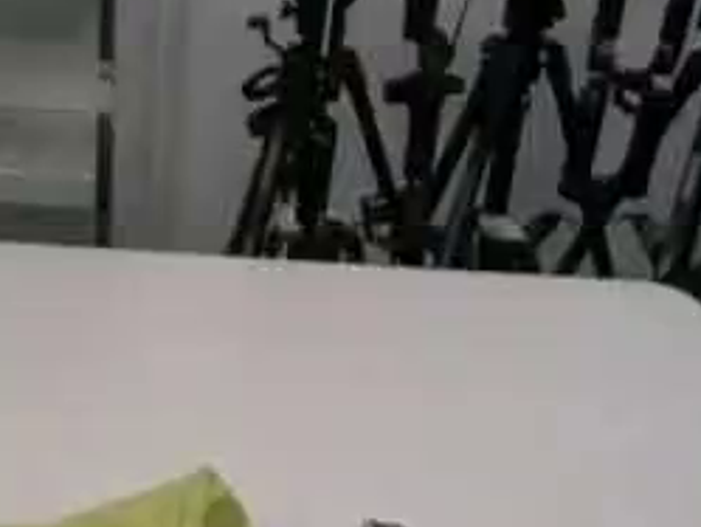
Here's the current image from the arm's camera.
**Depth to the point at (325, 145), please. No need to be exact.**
about 115 centimeters

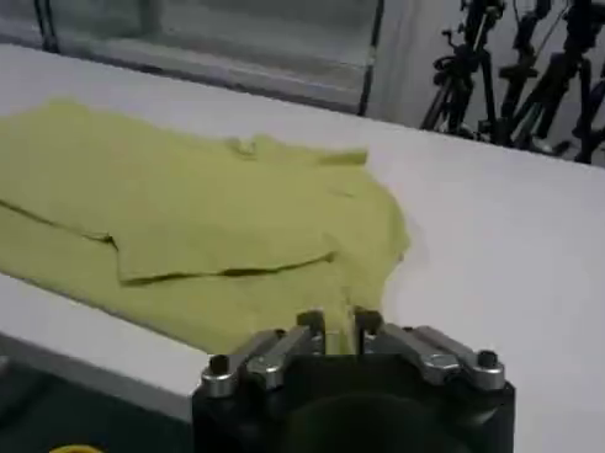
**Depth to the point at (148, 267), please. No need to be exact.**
about 30 centimeters

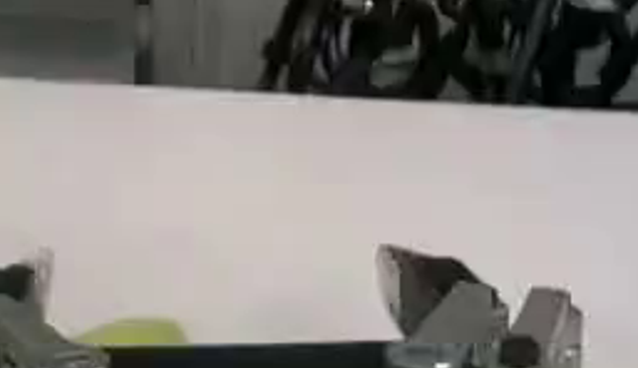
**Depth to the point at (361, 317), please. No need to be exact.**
about 29 centimeters

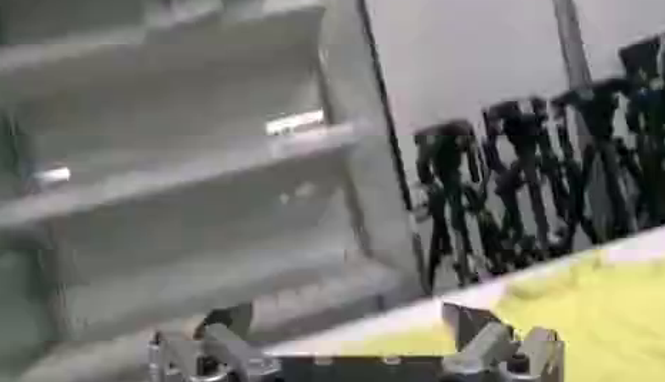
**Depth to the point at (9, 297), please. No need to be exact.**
about 110 centimeters

